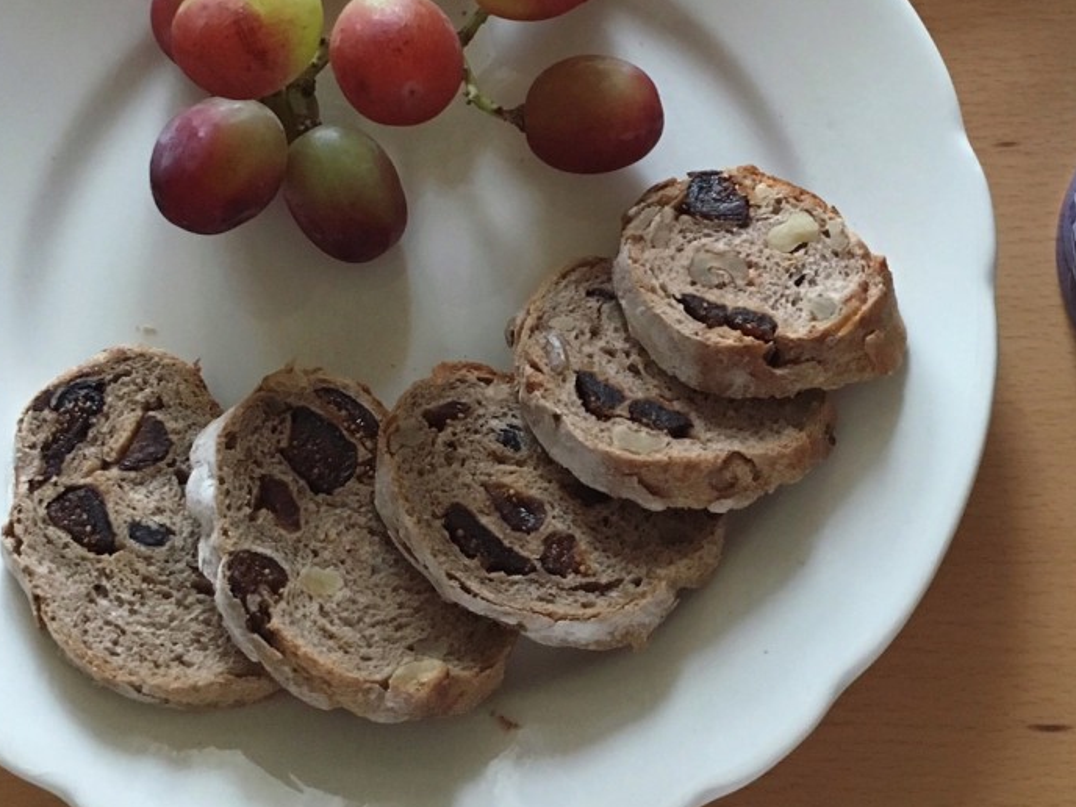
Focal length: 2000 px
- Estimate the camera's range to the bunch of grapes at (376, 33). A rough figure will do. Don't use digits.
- Forty-three centimetres.
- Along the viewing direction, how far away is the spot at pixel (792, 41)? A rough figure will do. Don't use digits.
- Forty-seven centimetres.
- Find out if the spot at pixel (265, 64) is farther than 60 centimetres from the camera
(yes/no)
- No.
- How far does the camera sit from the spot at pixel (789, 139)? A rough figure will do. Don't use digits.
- Forty-seven centimetres.
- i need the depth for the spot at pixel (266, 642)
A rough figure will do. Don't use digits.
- Forty-two centimetres.
